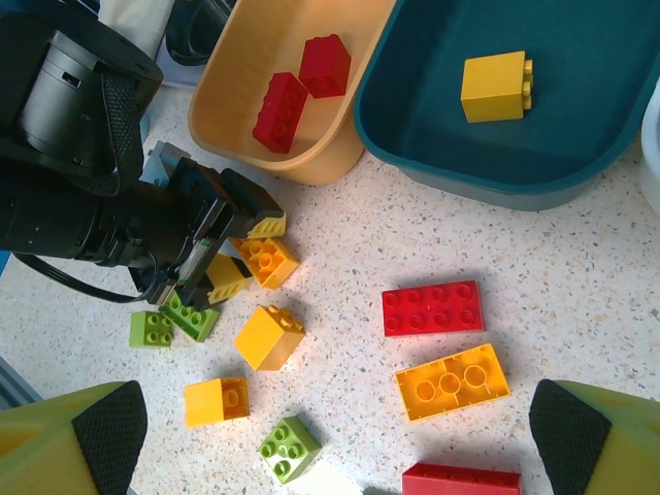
the red flat brick at (434, 307) observed depth - 26 cm
the point at (58, 182) or the teal tub at (578, 124) farther away - The teal tub at (578, 124)
point-to-point distance the red flat brick at (434, 307)–the yellow brick at (495, 87) - 15 cm
farther from lens, the orange tub at (309, 165) or the point at (248, 129) - The point at (248, 129)
the yellow brick at (495, 87) camera range - 27 cm
the point at (425, 361) depth from viewpoint - 28 cm
